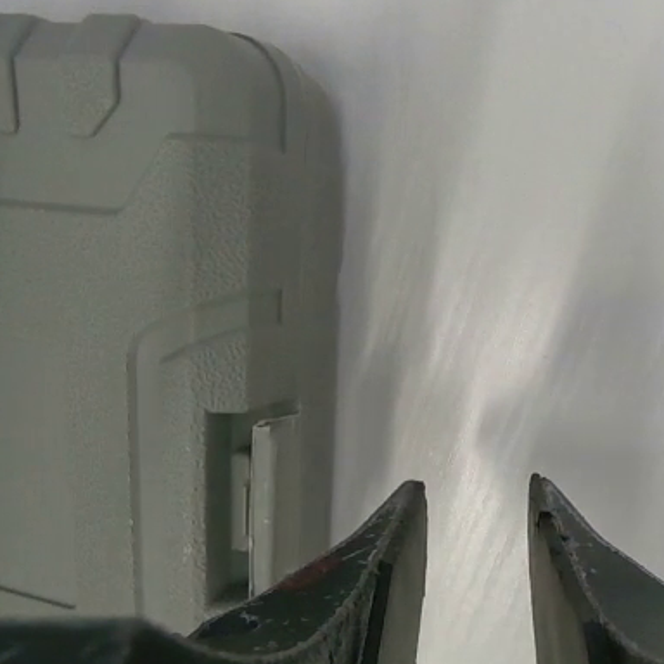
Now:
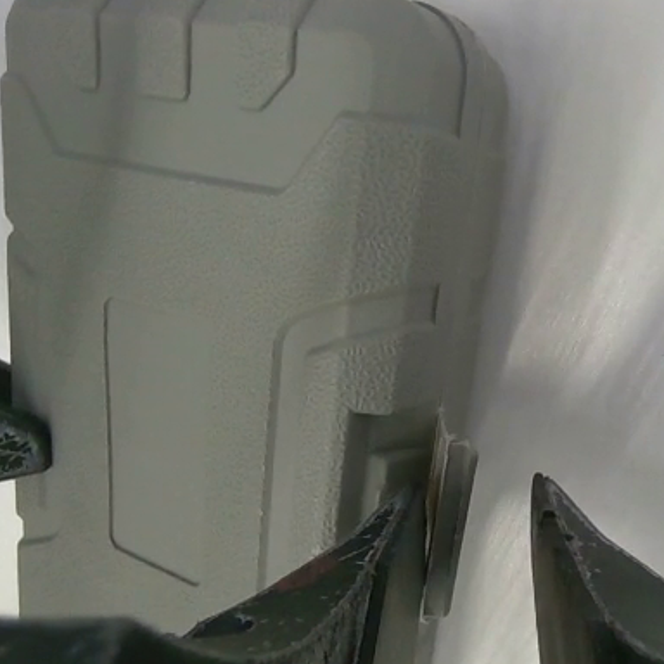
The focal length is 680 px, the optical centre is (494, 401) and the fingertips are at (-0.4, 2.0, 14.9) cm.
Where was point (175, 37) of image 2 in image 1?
out of view
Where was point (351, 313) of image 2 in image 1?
[198, 320]
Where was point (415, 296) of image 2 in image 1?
[259, 300]
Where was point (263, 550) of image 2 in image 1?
[137, 559]
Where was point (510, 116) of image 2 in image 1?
[333, 131]
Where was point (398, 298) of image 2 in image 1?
[242, 302]
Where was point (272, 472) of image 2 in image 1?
[138, 480]
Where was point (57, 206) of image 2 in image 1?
out of view
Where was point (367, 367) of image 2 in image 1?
[219, 368]
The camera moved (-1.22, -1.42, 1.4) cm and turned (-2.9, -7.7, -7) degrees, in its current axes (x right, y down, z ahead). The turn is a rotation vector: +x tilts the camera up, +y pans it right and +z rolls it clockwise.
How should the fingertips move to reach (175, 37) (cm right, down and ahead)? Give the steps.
Same point in image 1: out of view, so can't triangulate
Depth: about 13.1 cm
Right of the camera = (x - centre x) * depth / focal length = (175 - 494) * 13.1 / 680 = -6.1 cm
Down from the camera = (y - centre y) * depth / focal length = (37 - 401) * 13.1 / 680 = -7.0 cm
From the fingertips = (right, down, depth) - fingertips = (-6.1, -7.0, 13.1) - (-0.4, 2.0, 14.9) = (-5.7, -9.0, -1.8) cm
Between the fingers? no
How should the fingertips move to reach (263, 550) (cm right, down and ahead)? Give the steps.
Same point in image 1: (137, 559)
Lens distortion: small
With the camera's turn undone = (137, 559) rotated by (2.9, 7.7, 7) degrees = (236, 479)
Disparity in y = 479 - 550 = -71 px
Pixels from centre = 479 - 401 = 78 px
Depth = (focal length * move down - pixels from centre * move ahead) / disparity = (680 * (-1.42) - 78 * 1.4) / (-71) = (-965.6 - 109.2) / (-71) = -1074.8 / (-71) = 15.1 cm
Right of the camera = (x - centre x) * depth / focal length = (263 - 494) * 15.1 / 680 = -5.1 cm
Down from the camera = (y - centre y) * depth / focal length = (550 - 401) * 15.1 / 680 = 3.3 cm
From the fingertips = (right, down, depth) - fingertips = (-5.1, 3.3, 15.1) - (-0.4, 2.0, 14.9) = (-4.7, 1.3, 0.2) cm
Between the fingers? maybe
